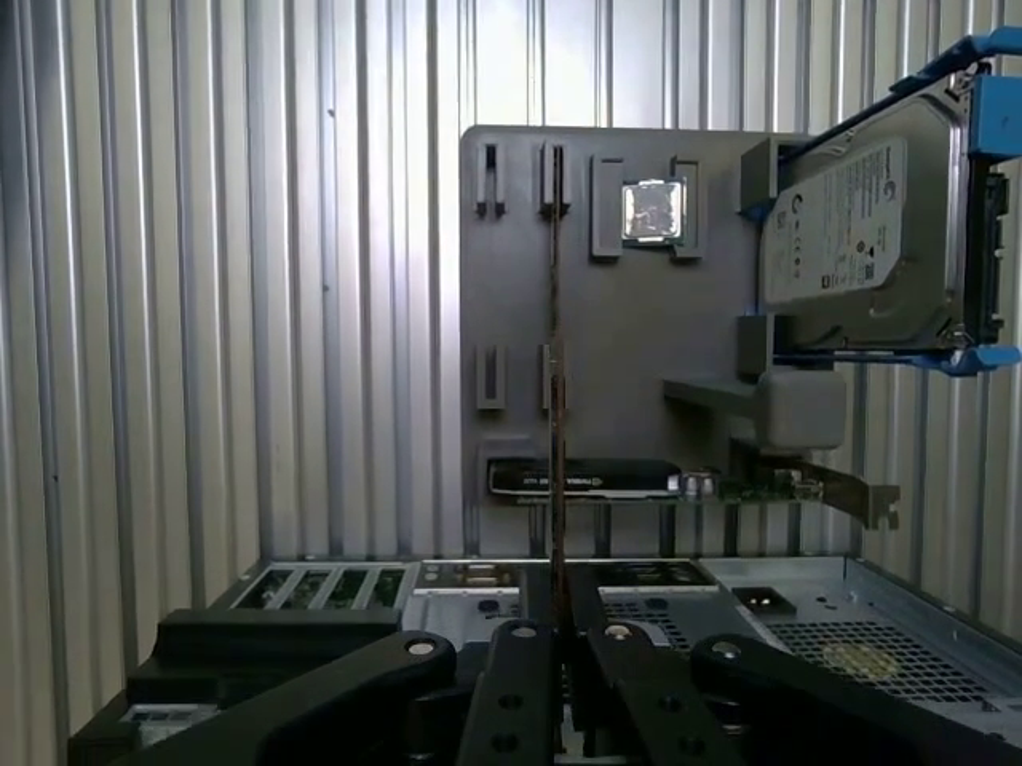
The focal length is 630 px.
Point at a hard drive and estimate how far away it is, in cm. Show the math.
Pixel: (879, 256)
Endpoints: (883, 109), (883, 350)
Size in the image = 350 - 109 = 241 px
Real size ~ 9.9 cm
Distance from the camera = focal length * real size / size in the image = 630 * 9.9 / 241 = 25.9 cm
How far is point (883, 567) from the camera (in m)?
0.390
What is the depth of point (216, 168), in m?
0.351
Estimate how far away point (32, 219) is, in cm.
34.7
